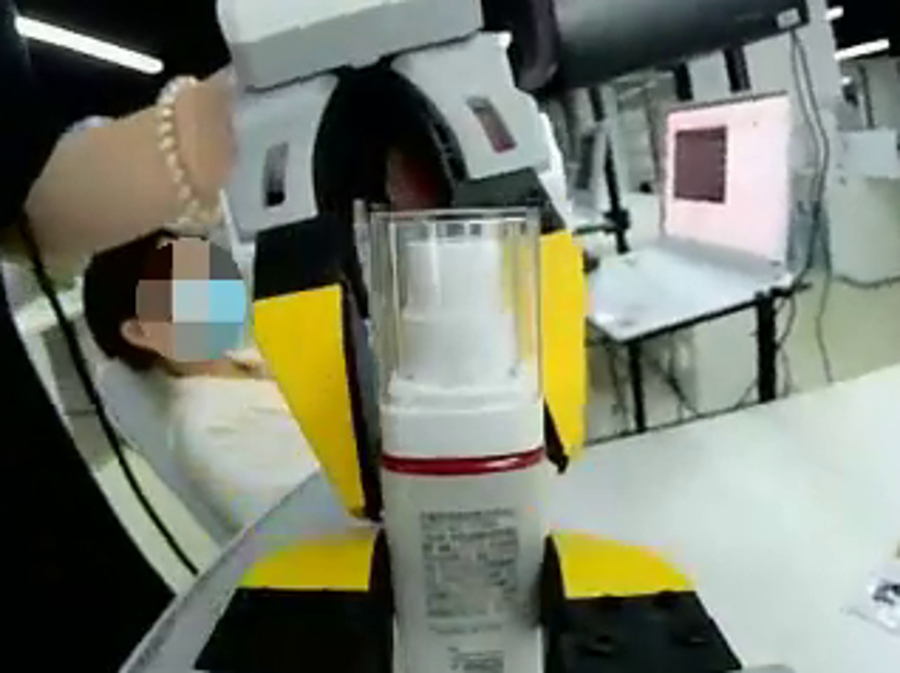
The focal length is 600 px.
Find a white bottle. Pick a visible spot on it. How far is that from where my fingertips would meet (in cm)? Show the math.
Where the fingertips would meet: pixel (520, 517), depth ≈ 12.8 cm
White bottle: pixel (465, 473), depth ≈ 9.5 cm
Forward = object depth - fingertip depth = 9.5 - 12.8 = -3.3 cm
Right of the fingertips ≈ -1.2 cm
Down from the fingertips ≈ -2.2 cm
Total distance = √(forward² + right² + down²) = √((-3.3)² + (-1.2)² + (-2.2)²) = 4.1 cm
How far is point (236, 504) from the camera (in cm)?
63.4
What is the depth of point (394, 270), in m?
0.099
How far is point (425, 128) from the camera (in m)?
0.163
